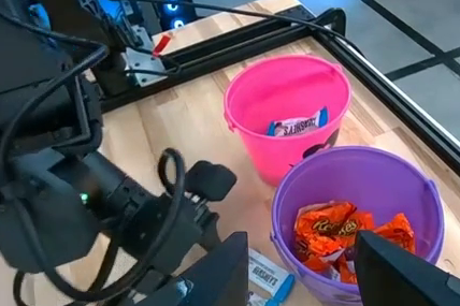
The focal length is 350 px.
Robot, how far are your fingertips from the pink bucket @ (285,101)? Around 0.404 m
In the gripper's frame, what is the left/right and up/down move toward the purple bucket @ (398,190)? Right: 0.110 m; down: 0.067 m
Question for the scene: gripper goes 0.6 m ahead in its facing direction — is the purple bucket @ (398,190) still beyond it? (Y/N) N
